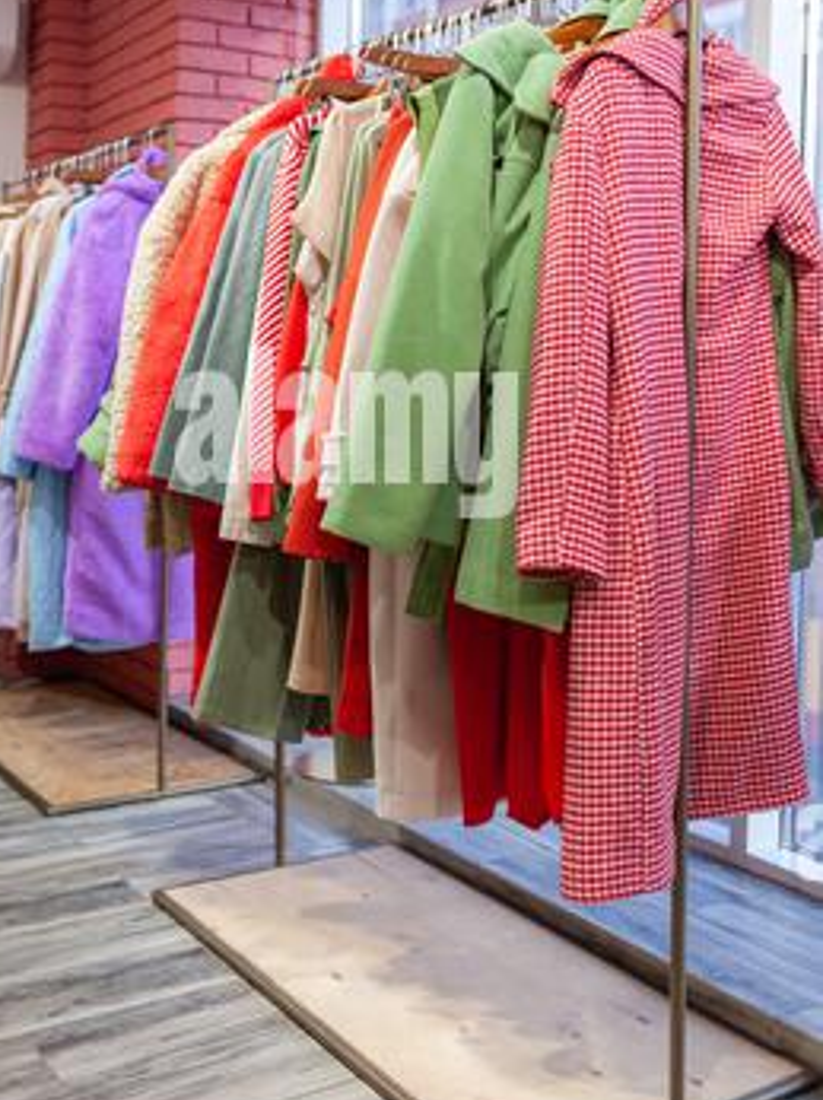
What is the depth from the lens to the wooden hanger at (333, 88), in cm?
244.1
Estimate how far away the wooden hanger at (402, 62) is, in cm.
225.8
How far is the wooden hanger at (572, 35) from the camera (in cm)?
202.5
